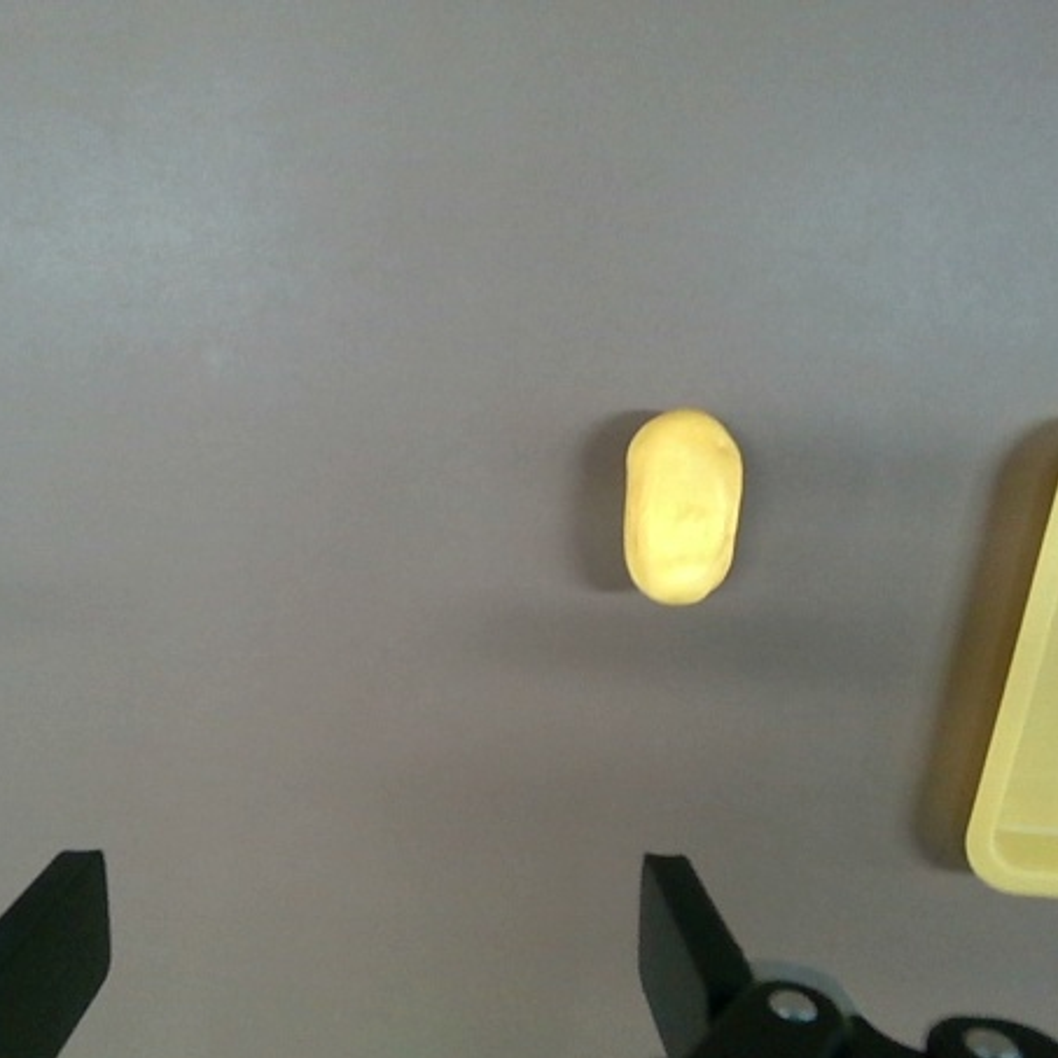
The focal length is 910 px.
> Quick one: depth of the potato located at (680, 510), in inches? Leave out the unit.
16.0
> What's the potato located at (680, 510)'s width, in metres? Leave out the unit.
0.052
